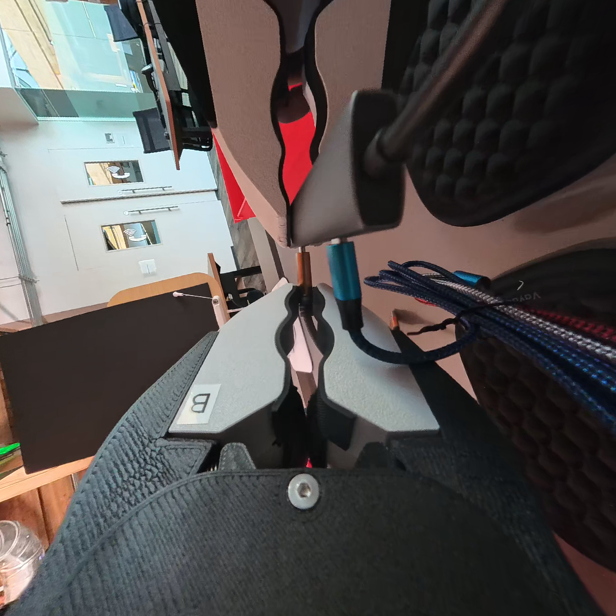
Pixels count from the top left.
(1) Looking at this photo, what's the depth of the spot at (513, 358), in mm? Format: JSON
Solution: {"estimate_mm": 178}
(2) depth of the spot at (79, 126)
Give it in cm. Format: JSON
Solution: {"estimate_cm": 442.4}
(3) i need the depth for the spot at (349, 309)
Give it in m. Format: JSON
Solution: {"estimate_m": 0.081}
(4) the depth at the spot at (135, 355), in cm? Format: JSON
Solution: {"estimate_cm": 55.7}
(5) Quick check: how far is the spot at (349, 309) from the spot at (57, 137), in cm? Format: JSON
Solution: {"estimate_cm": 643.7}
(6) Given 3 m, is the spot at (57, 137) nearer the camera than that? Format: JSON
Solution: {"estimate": false}
